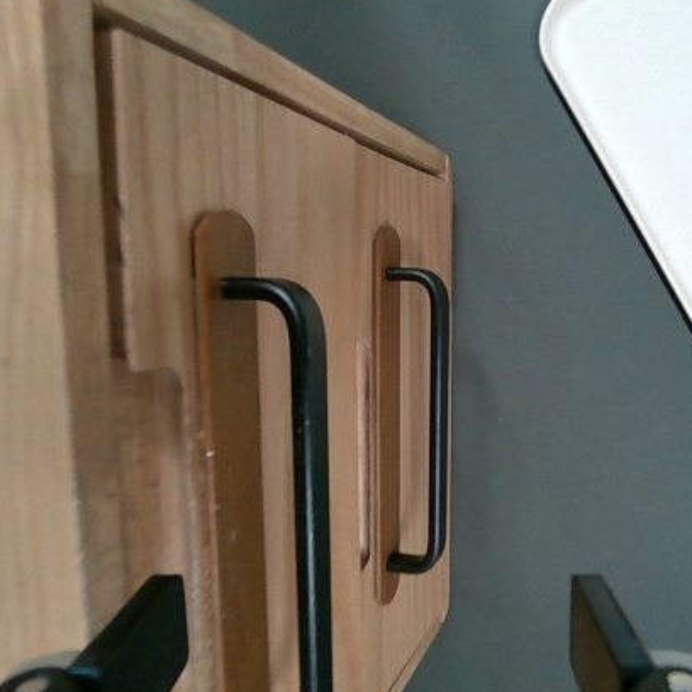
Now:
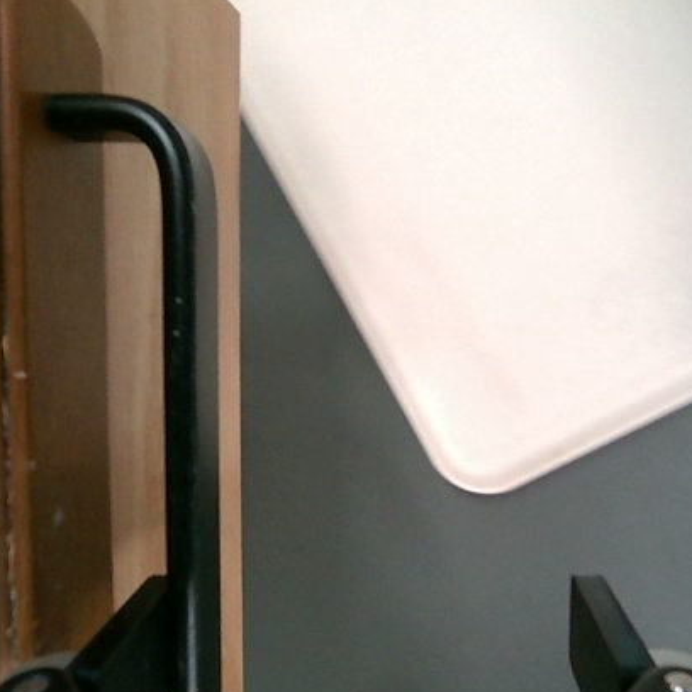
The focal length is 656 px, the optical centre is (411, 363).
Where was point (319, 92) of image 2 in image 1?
[682, 138]
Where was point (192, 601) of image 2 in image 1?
moved
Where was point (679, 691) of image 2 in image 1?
on the gripper
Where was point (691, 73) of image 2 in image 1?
out of view
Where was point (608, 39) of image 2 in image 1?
out of view
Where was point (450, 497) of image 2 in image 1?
out of view
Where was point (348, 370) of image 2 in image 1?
out of view
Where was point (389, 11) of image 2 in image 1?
out of view
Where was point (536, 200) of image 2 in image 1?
out of view
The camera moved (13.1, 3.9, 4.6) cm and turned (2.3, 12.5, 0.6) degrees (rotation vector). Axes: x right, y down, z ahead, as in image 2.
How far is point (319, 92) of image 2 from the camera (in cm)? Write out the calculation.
Same point in image 1: (682, 138)
Lens distortion: small
Without the rotation = (682, 138) rotated by (-2.3, -12.5, -0.6) degrees = (522, 178)
Disparity in x = 522 − 319 = 203 px
Pixels from centre = 522 − 411 = 111 px
Depth = (focal length × move right − pixels from centre × move ahead) / disparity = (656 × 13.1 − 111 × 4.6) / 203 = (8593.6 − 510.6) / 203 = 8083 / 203 = 39.8 cm
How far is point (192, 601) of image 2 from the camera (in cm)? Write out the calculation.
Same point in image 1: it moved, so can't triangulate
Estimated depth ≈ 13.1 cm
